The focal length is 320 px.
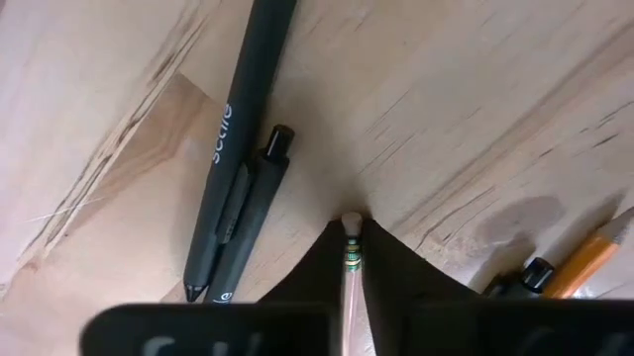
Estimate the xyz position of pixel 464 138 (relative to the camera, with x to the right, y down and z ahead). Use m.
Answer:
(0.041, -0.012, 0.094)

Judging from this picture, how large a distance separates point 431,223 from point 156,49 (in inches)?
3.87

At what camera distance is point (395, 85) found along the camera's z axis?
0.290 feet

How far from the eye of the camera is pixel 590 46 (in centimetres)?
8.2

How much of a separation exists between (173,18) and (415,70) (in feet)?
0.21

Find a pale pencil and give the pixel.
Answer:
(352, 259)

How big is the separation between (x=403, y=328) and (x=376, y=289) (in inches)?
0.68

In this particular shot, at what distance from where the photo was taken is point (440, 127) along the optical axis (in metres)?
0.09

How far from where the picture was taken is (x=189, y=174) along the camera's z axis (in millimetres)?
104

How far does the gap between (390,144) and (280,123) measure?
33 millimetres

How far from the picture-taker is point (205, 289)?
118 mm

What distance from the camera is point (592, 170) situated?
0.317 feet

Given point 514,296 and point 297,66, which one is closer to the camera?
point 297,66

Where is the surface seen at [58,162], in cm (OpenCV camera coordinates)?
(-8.7, -0.6, 10.5)

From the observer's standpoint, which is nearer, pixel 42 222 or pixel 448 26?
pixel 448 26

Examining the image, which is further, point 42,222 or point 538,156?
point 42,222

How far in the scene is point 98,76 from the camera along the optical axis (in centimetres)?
9.1

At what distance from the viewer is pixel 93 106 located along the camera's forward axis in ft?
0.31
